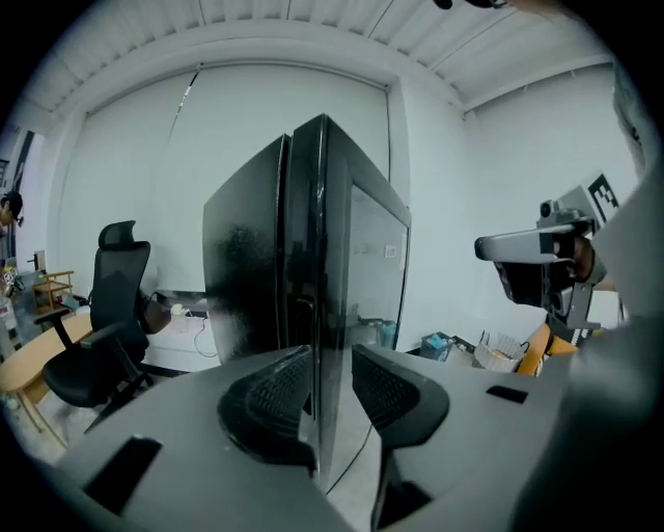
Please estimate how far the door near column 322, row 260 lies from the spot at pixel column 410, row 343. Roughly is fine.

1431 millimeters

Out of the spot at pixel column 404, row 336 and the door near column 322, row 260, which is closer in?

the door near column 322, row 260

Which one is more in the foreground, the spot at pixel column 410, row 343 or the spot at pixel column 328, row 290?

the spot at pixel column 328, row 290

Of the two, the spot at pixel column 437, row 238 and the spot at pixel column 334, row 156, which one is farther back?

the spot at pixel column 437, row 238

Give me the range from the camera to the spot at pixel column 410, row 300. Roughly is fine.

1105 millimeters

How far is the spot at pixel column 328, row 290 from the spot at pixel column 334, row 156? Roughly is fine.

99 millimeters

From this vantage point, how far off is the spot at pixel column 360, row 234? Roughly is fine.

138 millimeters

